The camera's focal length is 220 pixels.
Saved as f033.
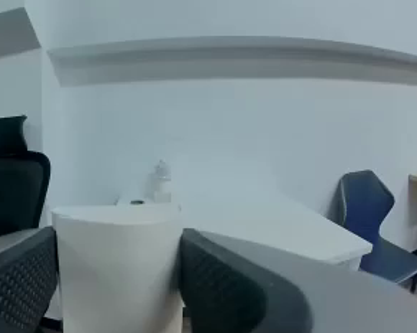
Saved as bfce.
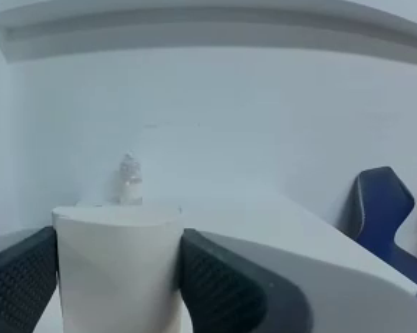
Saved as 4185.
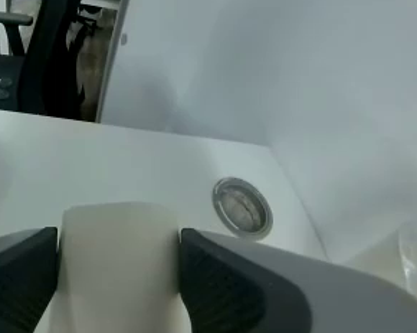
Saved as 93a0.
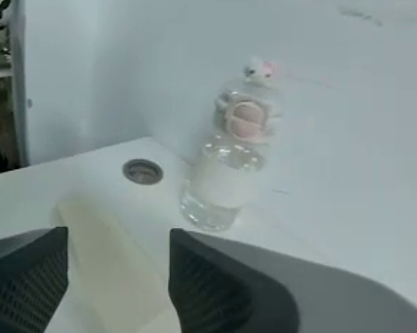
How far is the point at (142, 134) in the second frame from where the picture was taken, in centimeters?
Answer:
73.0 cm
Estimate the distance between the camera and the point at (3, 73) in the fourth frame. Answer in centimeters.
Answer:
66.6 cm
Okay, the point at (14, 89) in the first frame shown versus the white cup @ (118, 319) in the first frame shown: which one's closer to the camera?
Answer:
The white cup @ (118, 319) in the first frame shown
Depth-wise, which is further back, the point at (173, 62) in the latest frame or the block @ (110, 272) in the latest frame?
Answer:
The point at (173, 62) in the latest frame
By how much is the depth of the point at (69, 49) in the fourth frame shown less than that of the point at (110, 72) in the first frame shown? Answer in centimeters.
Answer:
45.2 cm
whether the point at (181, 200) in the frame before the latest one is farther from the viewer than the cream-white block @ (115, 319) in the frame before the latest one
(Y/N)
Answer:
Y
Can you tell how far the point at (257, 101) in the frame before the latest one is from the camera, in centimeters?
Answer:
34.3 cm
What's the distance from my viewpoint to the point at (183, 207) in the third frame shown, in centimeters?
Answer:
19.0 cm
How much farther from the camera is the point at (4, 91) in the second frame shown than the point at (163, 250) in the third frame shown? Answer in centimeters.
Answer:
44.0 cm
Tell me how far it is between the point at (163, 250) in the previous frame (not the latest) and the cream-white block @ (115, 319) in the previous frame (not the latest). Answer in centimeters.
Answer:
3.5 cm
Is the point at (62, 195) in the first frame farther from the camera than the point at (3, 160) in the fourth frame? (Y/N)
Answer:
Y
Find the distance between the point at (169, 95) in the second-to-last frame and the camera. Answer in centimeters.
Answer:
54.2 cm
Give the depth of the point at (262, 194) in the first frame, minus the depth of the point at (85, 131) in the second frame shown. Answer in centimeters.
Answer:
47.8 cm
